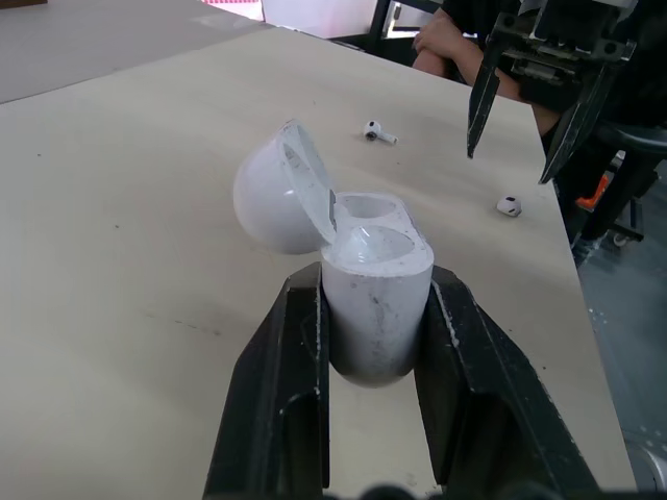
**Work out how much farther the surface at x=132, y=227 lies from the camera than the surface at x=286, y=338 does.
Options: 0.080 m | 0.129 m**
0.129 m

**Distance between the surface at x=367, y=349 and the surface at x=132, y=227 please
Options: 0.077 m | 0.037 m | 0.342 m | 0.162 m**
0.162 m

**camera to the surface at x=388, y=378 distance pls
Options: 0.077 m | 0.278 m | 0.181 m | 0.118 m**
0.077 m

